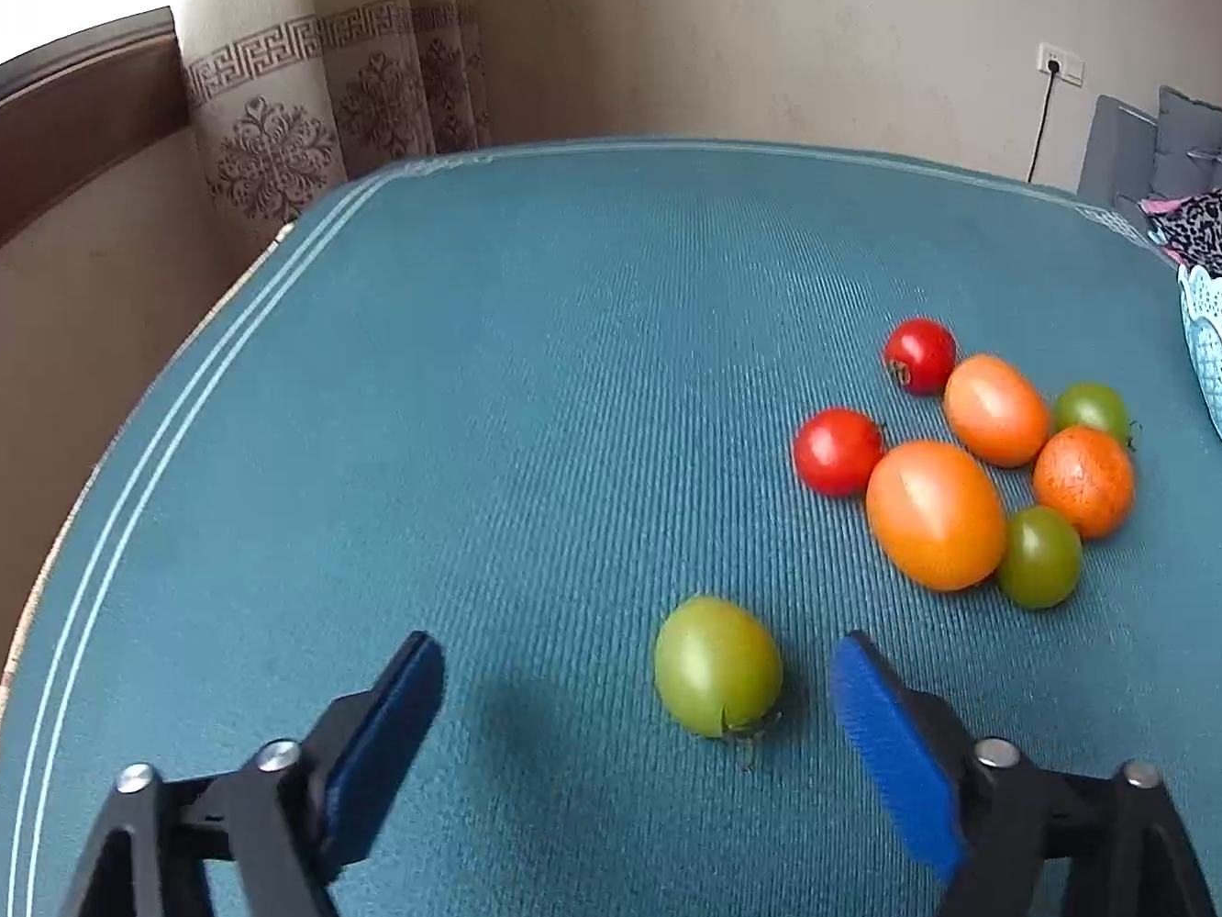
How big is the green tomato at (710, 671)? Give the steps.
Actual span: about 2.6 cm
Opposite edges: (670, 712), (760, 623)
Span in the image = sqrt((760 - 670)^2 + (712 - 623)^2) = 127 px
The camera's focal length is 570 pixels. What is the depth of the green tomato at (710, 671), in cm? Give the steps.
Distance from the camera = focal length * actual span / span in the image = 570 * 2.6 / 127 = 11.7 cm
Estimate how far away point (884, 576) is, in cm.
14.7
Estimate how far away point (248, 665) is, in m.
0.128
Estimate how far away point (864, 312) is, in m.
0.230
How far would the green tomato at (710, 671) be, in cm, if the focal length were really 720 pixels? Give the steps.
Distance from the camera = focal length * actual span / span in the image = 720 * 2.6 / 127 = 14.7 cm
